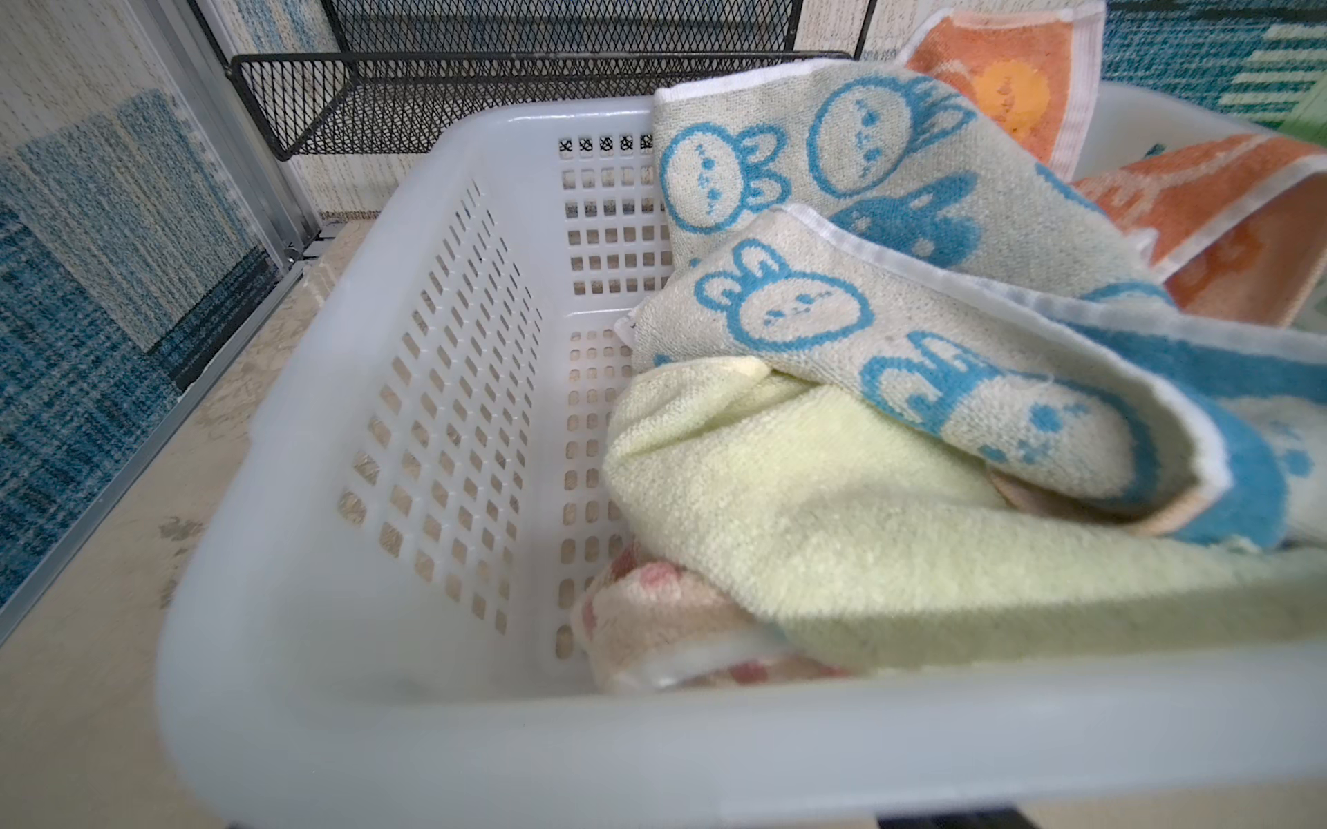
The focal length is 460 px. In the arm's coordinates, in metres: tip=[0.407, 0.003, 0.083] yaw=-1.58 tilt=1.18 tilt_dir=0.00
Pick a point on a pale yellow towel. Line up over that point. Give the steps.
Pale yellow towel: pixel (824, 501)
Where the gripper would land: (633, 671)
Offset right in the image: about 0.046 m
Offset up in the image: about 0.031 m
Image right, in the arm's axes = (cos(yaw), sin(yaw)) = (cos(-1.58), sin(-1.58)) = (-0.009, -1.000)
Image up, in the arm's axes = (-sin(yaw), cos(yaw)) = (1.000, -0.009)
Move = offset right * image right + offset up * image up = 0.046 * (-0.009, -1.000) + 0.031 * (1.000, -0.009) = (0.031, -0.046) m
New position = tip + move = (0.407, 0.003) + (0.031, -0.046) = (0.438, -0.043) m
Length of the move = sqrt(0.031^2 + (-0.046)^2) = 0.055 m
Lined up before the move (within 0.02 m)? 0.055 >= 0.02, so no
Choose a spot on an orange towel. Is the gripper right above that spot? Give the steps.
Orange towel: pixel (1005, 79)
Where the gripper would land: (633, 671)
Offset right in the image: about 0.187 m
Offset up in the image: about 0.238 m
Image right, in the arm's axes = (cos(yaw), sin(yaw)) = (cos(-1.58), sin(-1.58)) = (-0.009, -1.000)
Image up, in the arm's axes = (-sin(yaw), cos(yaw)) = (1.000, -0.009)
Move = offset right * image right + offset up * image up = 0.187 * (-0.009, -1.000) + 0.238 * (1.000, -0.009) = (0.236, -0.189) m
New position = tip + move = (0.407, 0.003) + (0.236, -0.189) = (0.643, -0.186) m
Length of the move = sqrt(0.236^2 + (-0.189)^2) = 0.302 m
Lined up (within 0.02 m)? 0.302 >= 0.02, so no
